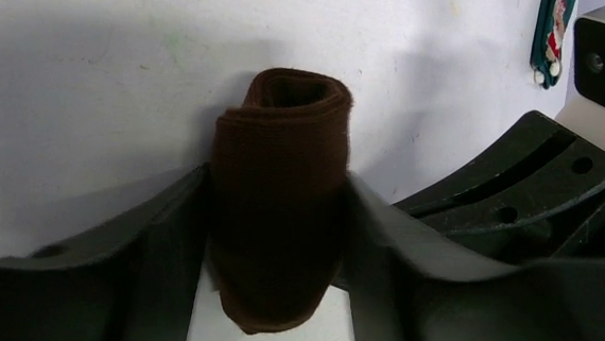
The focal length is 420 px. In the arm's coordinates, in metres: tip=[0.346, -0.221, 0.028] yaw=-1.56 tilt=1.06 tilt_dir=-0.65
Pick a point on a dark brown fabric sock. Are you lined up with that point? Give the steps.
Dark brown fabric sock: at (277, 181)
Spot straight below the gripper: (272, 177)
Error right in the image ~ -0.017 m
Error up in the image ~ 0.005 m
Image right, in the arm's axes = (cos(yaw), sin(yaw)) = (cos(-1.56), sin(-1.56)) = (0.011, -1.000)
Image up, in the arm's axes = (-sin(yaw), cos(yaw)) = (1.000, 0.011)
Move = error right * image right + error up * image up = -0.017 * (0.011, -1.000) + 0.005 * (1.000, 0.011) = (0.005, 0.017) m
New position = tip + move = (0.346, -0.221) + (0.005, 0.017) = (0.351, -0.204) m
Distance to move = sqrt(0.005**2 + 0.017**2) = 0.018 m
Lined up (within 0.02 m)? 0.018 < 0.02, so yes
